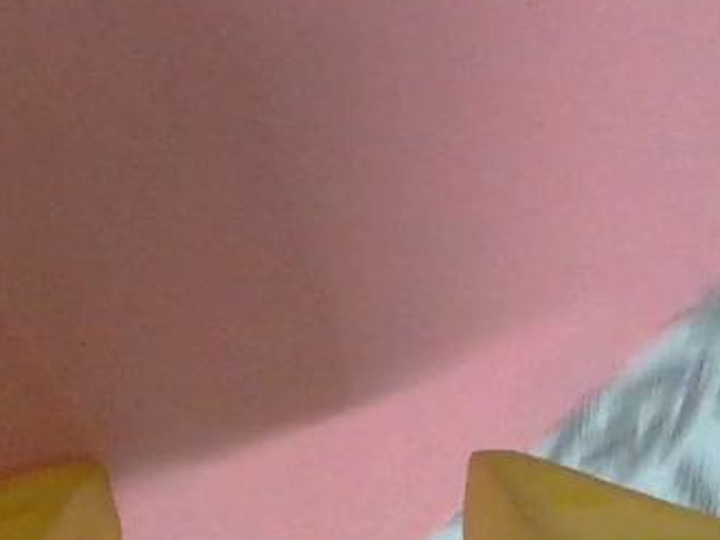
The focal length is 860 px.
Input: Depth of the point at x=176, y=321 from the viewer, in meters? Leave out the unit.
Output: 0.092
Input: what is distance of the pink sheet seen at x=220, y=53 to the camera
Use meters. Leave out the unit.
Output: 0.086
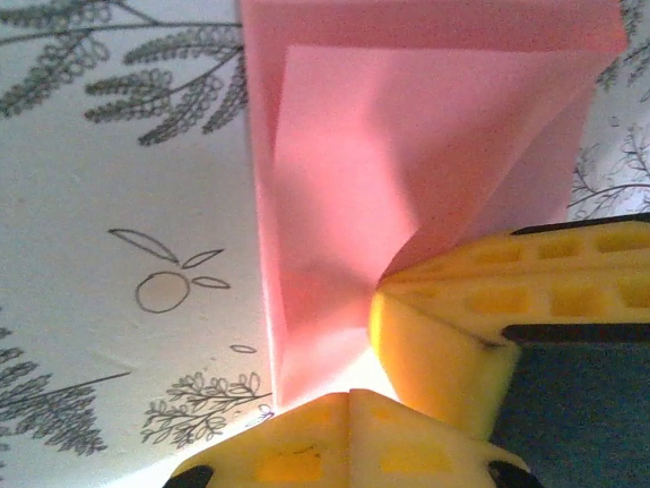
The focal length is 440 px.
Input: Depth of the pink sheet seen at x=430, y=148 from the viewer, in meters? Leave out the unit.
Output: 0.092
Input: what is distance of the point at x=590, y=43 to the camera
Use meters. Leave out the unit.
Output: 0.108
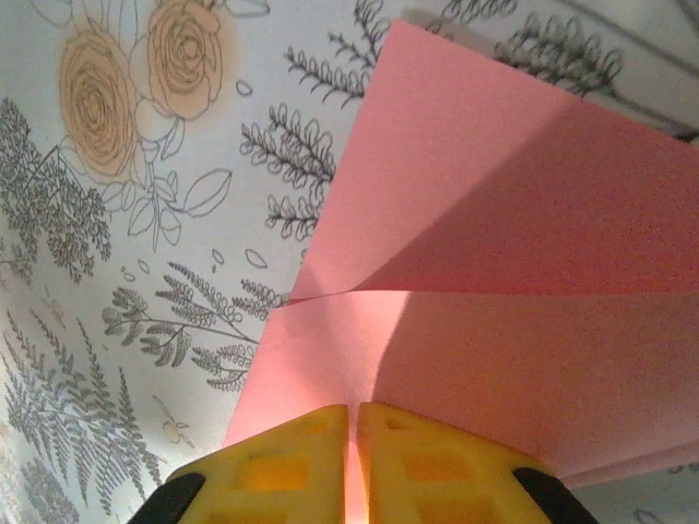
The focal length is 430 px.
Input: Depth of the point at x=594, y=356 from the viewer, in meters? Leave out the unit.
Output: 0.063
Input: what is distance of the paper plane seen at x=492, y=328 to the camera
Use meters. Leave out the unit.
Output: 0.071
